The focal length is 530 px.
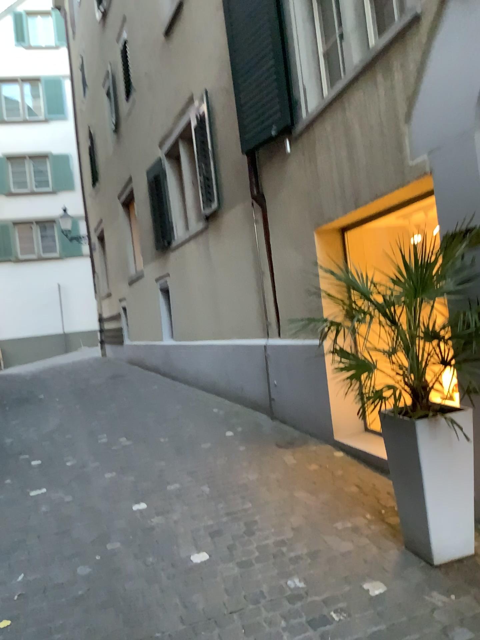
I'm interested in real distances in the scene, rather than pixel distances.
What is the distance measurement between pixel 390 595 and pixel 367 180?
250 centimetres

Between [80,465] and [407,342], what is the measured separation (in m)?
3.30

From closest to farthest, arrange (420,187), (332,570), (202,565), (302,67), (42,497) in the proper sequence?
(332,570) → (202,565) → (420,187) → (42,497) → (302,67)

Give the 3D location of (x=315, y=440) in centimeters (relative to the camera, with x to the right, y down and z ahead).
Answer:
(67, 111, 467)

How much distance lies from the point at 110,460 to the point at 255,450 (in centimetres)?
127

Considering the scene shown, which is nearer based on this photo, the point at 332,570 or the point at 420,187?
the point at 332,570

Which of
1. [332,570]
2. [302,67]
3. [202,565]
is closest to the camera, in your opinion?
[332,570]

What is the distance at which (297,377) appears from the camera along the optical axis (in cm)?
484

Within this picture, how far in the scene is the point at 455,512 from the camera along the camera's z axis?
2518 millimetres

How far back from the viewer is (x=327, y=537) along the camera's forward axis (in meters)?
2.85

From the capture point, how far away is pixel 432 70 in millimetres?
2785

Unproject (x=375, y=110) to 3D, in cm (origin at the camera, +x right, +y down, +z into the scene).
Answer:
(87, -129, 338)

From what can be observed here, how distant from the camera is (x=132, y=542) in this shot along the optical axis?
9.99ft

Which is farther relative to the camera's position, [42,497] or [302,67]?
[302,67]

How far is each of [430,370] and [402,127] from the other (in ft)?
5.19

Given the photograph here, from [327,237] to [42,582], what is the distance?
124 inches

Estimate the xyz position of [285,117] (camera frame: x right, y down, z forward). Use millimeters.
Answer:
(395, -1676, 4559)

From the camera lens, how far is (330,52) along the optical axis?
430 cm

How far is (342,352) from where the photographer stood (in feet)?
8.75

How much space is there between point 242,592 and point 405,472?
95 centimetres

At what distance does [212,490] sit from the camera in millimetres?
3703

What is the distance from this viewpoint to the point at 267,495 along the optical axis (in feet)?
11.5

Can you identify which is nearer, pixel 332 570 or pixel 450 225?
pixel 332 570
